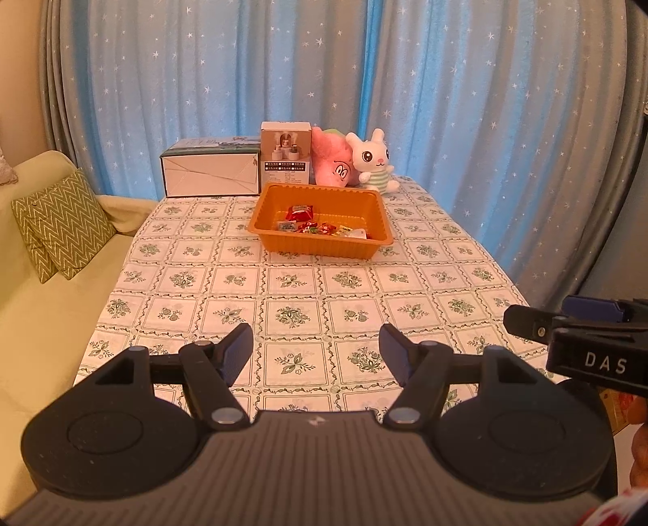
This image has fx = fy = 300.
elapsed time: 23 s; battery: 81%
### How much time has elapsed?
23 seconds

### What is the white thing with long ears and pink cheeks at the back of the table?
A plush toy

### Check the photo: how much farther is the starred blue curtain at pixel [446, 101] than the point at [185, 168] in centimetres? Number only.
15.4

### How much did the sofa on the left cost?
The photo can't show what the sofa cost.

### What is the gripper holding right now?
Nothing, it's empty

